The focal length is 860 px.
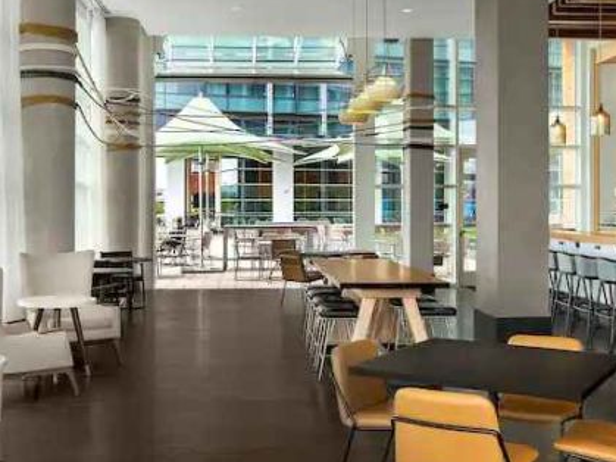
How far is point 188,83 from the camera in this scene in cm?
1680

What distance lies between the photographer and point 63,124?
7.62 metres

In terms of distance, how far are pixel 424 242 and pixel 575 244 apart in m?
3.41

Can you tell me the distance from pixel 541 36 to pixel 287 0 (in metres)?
3.53

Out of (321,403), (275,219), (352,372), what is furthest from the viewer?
(275,219)

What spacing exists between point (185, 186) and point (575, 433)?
1516 cm

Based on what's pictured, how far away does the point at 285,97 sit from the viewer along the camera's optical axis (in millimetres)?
16528

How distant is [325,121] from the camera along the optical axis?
53.8 feet

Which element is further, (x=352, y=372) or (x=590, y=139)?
(x=590, y=139)

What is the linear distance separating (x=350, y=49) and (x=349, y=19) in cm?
397

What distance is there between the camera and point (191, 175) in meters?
18.0

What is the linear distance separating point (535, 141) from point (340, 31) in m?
4.84

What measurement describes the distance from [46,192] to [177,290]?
602cm

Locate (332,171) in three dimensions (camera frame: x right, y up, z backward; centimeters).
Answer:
(49, 115, -1680)

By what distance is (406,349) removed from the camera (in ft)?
13.1

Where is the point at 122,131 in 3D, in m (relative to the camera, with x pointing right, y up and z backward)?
(-2.62, 1.40, -12.27)

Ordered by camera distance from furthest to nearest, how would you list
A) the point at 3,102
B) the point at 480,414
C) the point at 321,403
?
the point at 3,102
the point at 321,403
the point at 480,414

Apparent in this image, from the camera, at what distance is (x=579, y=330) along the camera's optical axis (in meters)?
9.43

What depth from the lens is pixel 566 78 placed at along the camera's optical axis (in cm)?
1513

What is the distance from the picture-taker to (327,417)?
217 inches

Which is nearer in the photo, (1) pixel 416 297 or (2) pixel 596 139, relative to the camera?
(1) pixel 416 297

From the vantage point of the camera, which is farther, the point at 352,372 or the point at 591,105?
the point at 591,105

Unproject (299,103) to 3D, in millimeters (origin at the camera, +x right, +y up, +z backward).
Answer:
(-165, 2411, -16460)
